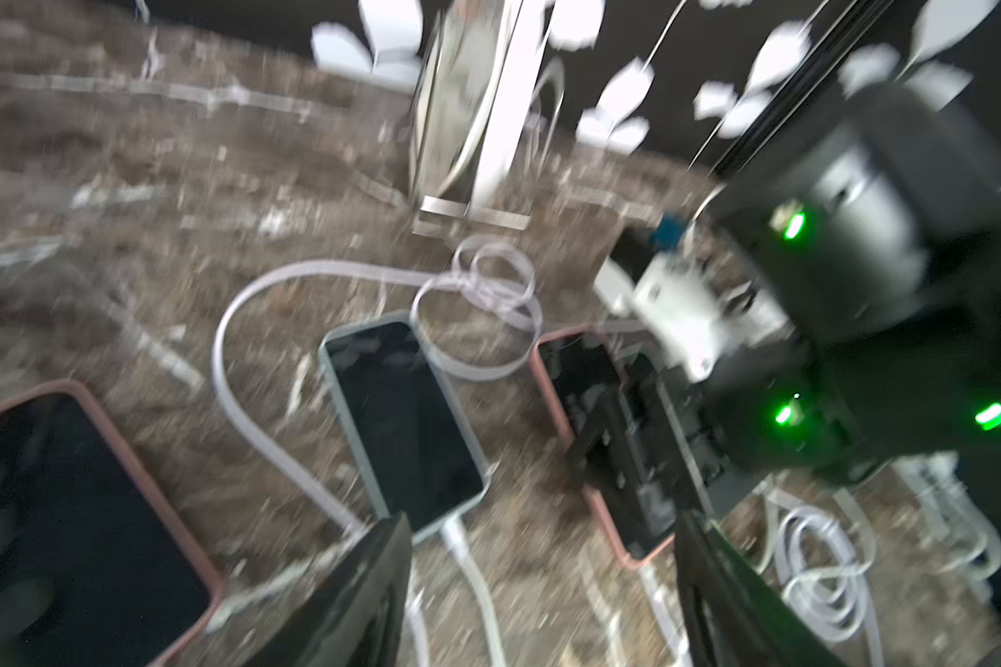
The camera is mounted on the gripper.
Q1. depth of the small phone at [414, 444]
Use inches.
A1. 11 inches.

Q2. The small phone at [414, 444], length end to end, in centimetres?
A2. 15 centimetres.

